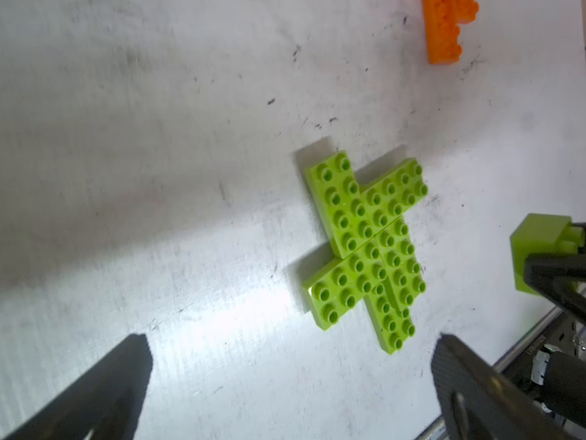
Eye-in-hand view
<question>Operator question: is the lime-green studded plastic brick at (394, 193) on the right of the gripper?
(A) No
(B) Yes</question>
<answer>(B) Yes</answer>
<question>Still short of the lime-green studded plastic brick at (394, 193) after the jaws advance 0.2 m straight ahead?
(A) No
(B) Yes</question>
<answer>(A) No</answer>
